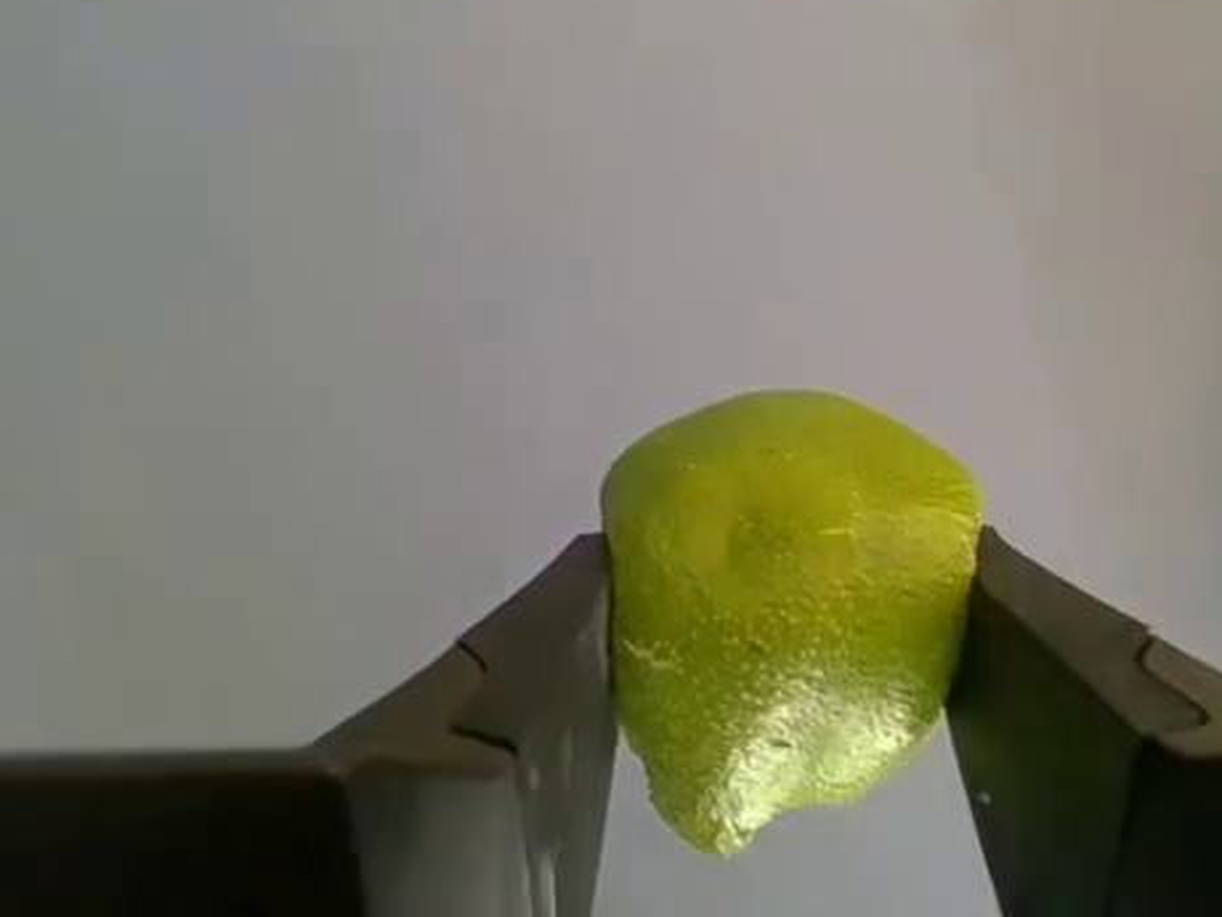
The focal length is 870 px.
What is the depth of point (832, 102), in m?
0.315
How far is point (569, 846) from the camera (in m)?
0.080
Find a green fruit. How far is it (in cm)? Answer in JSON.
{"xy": [790, 509], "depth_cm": 9.3}
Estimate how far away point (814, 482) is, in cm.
9.5
